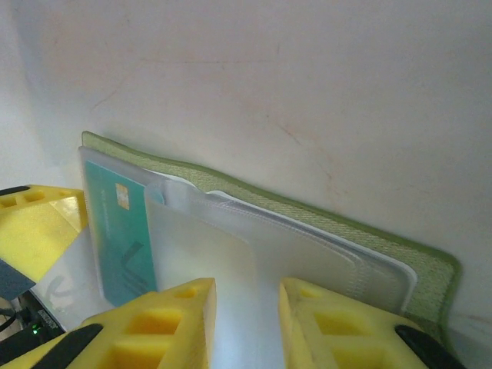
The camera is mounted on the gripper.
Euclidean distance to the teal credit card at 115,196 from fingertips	8cm
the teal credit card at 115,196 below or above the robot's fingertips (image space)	above
